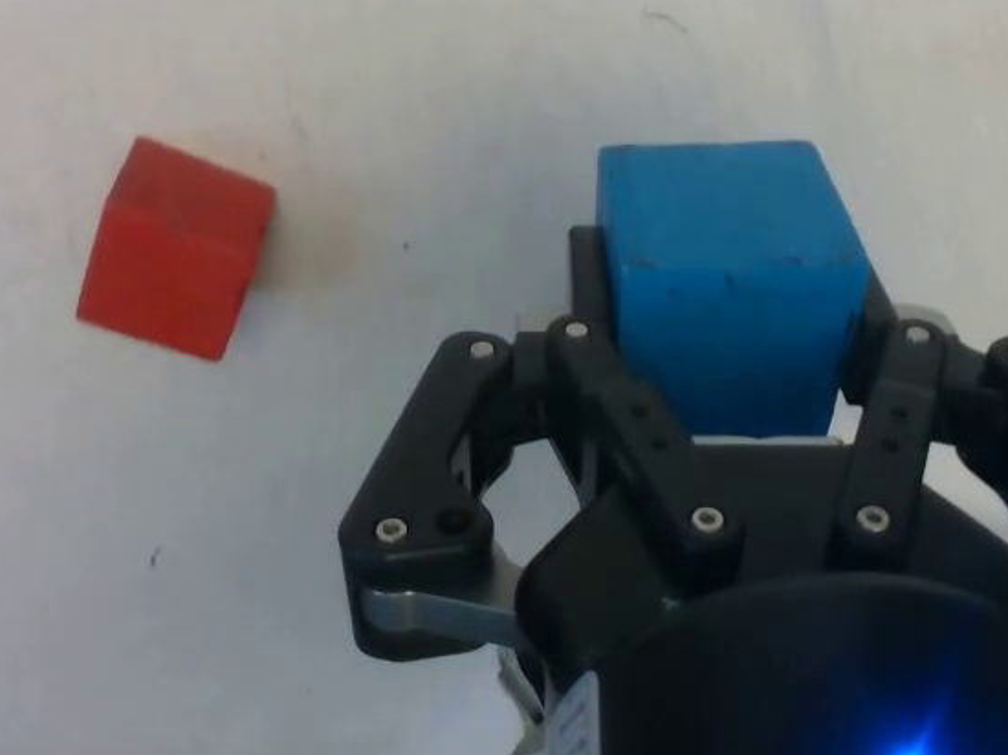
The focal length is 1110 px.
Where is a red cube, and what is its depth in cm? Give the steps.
Position in the image: (184, 222)
Edges: (146, 338), (205, 161)
Apparent span = √((205 − 146)² + (338 − 161)²) = 187 px
Real span ≈ 6.5 cm
Distance = focal length × real span ÷ apparent span = 1110 × 6.5 ÷ 187 = 38.6 cm
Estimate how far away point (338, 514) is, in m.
0.515
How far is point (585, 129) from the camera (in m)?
0.398
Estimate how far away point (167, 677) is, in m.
0.585
